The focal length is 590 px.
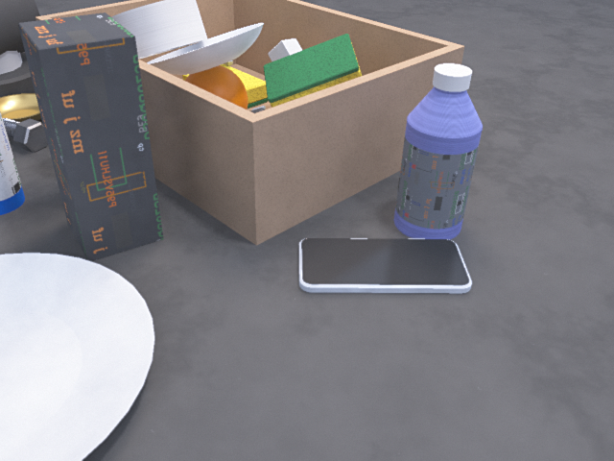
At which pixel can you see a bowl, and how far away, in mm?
(208, 53), 590 mm

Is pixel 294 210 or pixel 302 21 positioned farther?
pixel 302 21

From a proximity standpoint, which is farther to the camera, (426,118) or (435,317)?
(426,118)

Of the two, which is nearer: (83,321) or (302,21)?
(83,321)

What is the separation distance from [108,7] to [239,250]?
415mm

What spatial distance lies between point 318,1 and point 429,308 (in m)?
0.985

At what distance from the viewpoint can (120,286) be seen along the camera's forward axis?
45.1cm

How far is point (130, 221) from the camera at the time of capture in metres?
0.506

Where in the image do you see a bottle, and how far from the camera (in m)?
(438, 157), 0.493 m

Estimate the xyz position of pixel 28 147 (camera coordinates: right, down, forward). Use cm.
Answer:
(-31.4, -9.3, 65.8)

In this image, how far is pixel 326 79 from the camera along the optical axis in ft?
2.072

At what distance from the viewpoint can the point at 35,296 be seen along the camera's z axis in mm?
455

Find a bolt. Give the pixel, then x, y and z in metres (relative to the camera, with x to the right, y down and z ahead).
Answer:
[27, 133], at (-0.311, -0.107, 0.651)

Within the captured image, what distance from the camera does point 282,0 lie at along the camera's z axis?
2.606 feet

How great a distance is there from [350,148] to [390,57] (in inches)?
7.52

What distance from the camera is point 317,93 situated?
1.692 feet

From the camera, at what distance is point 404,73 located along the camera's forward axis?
0.580 meters

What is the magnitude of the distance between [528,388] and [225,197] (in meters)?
0.297

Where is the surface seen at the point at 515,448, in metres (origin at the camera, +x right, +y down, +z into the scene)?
(0.129, 0.134, 0.363)

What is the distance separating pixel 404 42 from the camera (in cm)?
67.9
